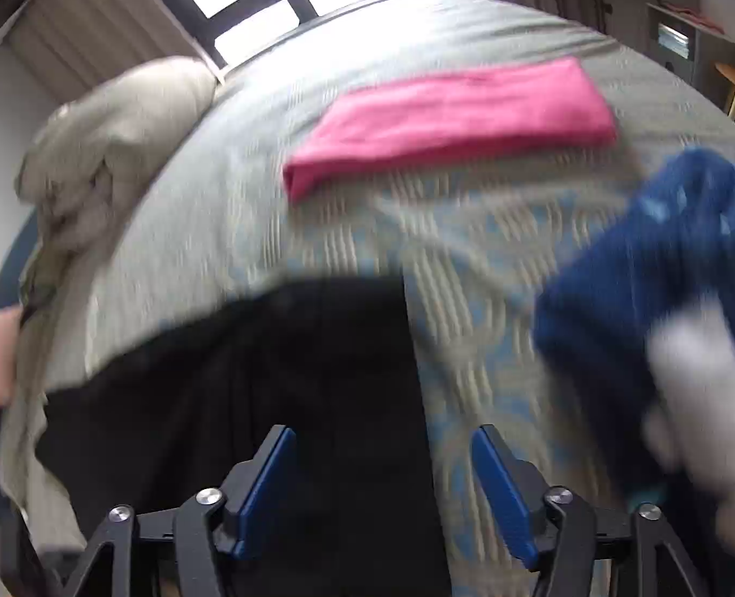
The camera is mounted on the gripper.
camera to the spot at pixel (x=549, y=190) distance pls
Measure in millimetres. I'd say 198 millimetres.
Find the distance between the folded pink garment near (x=452, y=122) and the spot at pixel (x=252, y=475). Measure in millimetres. Straight line: 272 millimetres.
I want to know how far the folded pink garment near (x=452, y=122) is from the camera. Measure in millimetres. 241 millimetres.
nearer the camera? the spot at pixel (x=487, y=588) or the spot at pixel (x=352, y=198) The spot at pixel (x=487, y=588).
If I drew a straight line from the spot at pixel (x=352, y=198) to the spot at pixel (x=490, y=73), how long would it be (millimetres)? About 199 millimetres apart.
How far back from the lens is the spot at pixel (x=101, y=275) (millimetres)? 520 millimetres or so.
What's the depth to the spot at pixel (x=456, y=589) (millimetres)? Approximately 109 millimetres.
